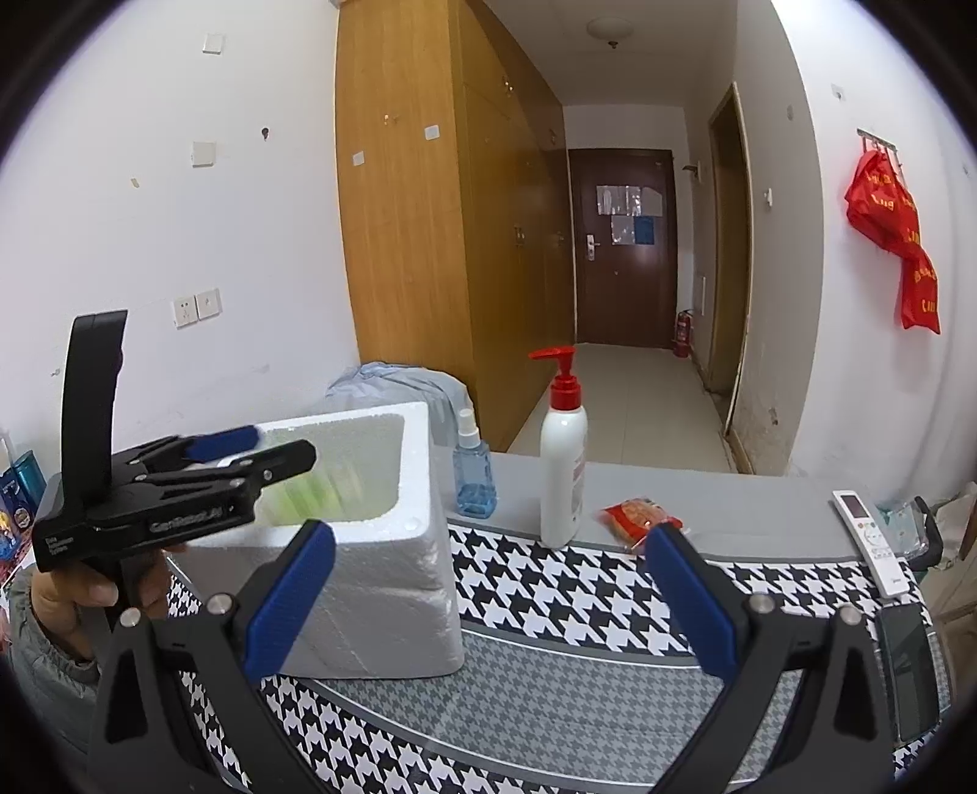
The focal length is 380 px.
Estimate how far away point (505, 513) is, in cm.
42.7
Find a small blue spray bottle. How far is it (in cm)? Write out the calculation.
Position in the image: (473, 458)
Edges: (453, 465), (490, 462)
Size in the image = sqrt((490 - 453)^2 + (465 - 462)^2) = 37 px
Real size ≈ 4.1 cm
Distance = focal length * real size / size in the image = 380 * 4.1 / 37 = 42.1 cm
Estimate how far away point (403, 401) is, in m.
1.344
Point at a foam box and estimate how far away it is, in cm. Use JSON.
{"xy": [384, 613], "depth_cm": 19.6}
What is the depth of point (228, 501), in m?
0.126
